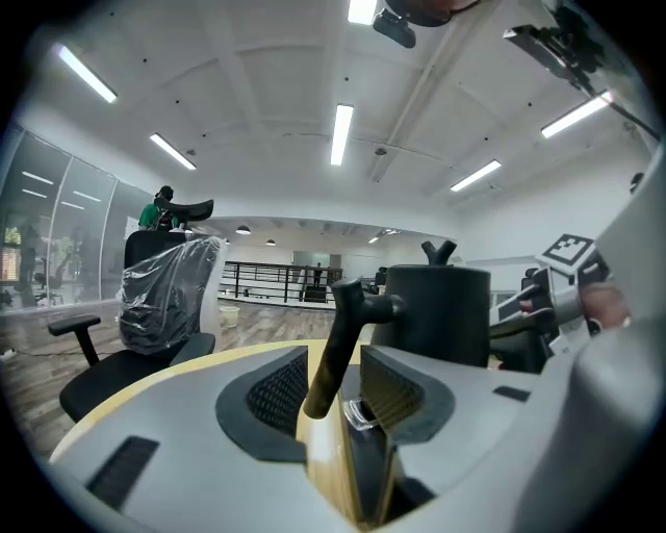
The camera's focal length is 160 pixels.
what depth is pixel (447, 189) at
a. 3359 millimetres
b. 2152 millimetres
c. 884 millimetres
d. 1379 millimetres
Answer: a. 3359 millimetres
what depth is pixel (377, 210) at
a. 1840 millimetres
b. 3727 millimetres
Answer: b. 3727 millimetres
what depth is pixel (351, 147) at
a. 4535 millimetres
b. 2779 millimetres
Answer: b. 2779 millimetres
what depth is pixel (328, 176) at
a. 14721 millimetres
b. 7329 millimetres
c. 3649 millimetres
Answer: c. 3649 millimetres
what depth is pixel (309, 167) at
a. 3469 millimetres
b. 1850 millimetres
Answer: a. 3469 millimetres
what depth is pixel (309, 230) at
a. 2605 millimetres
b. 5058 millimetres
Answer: b. 5058 millimetres
